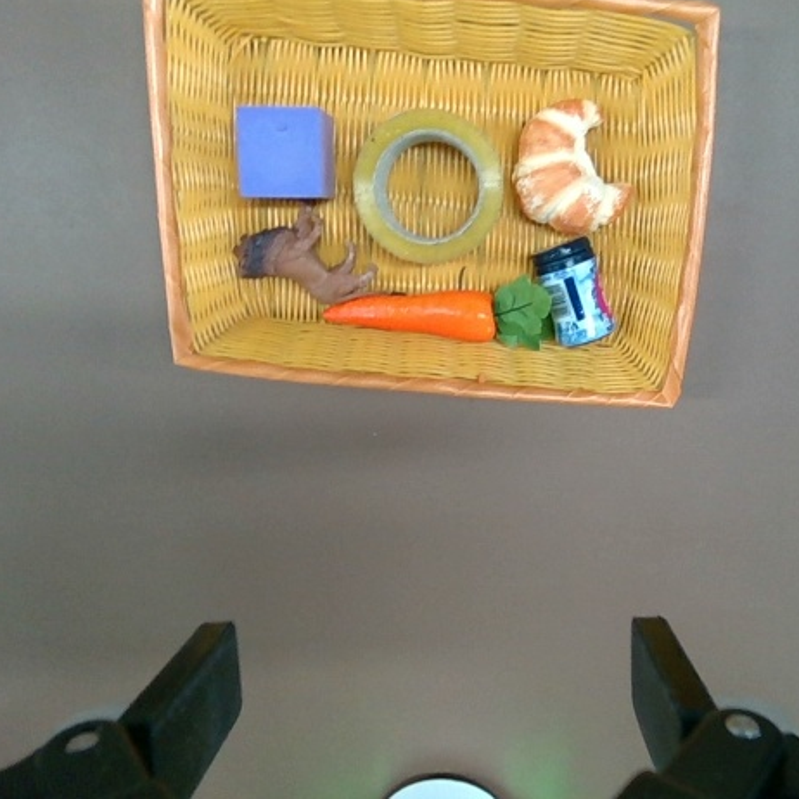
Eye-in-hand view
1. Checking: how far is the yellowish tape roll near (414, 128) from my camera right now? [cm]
49.0
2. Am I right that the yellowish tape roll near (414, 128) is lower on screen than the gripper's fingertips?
no
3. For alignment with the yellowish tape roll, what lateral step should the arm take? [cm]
3.5 to the left
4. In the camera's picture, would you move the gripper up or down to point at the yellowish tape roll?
up
